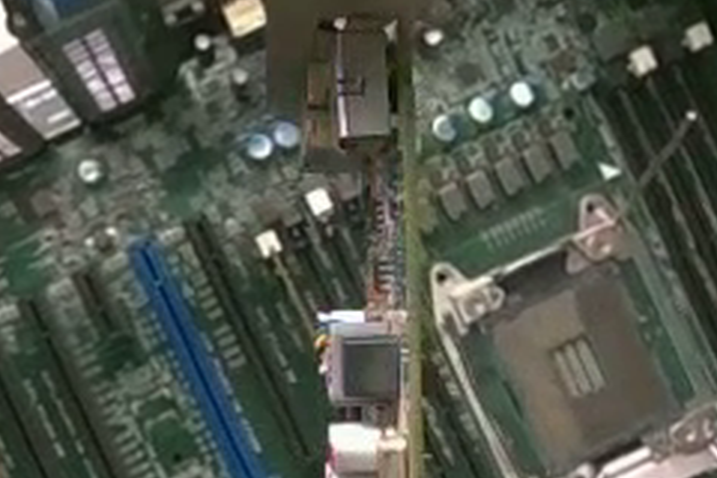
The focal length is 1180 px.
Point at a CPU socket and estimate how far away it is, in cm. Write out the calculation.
Position in the image: (593, 404)
Opposite edges: (476, 414), (667, 322)
Apparent span = √((667 - 476)² + (414 - 322)²) = 212 px
Physical span ≈ 7.2 cm
Distance from the camera = focal length × physical span / apparent span = 1180 × 7.2 / 212 = 40.1 cm
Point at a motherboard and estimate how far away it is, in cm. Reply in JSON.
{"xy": [88, 407], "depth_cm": 39.5}
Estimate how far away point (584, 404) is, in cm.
39.7
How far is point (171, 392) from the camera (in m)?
0.396
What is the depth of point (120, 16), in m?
0.303
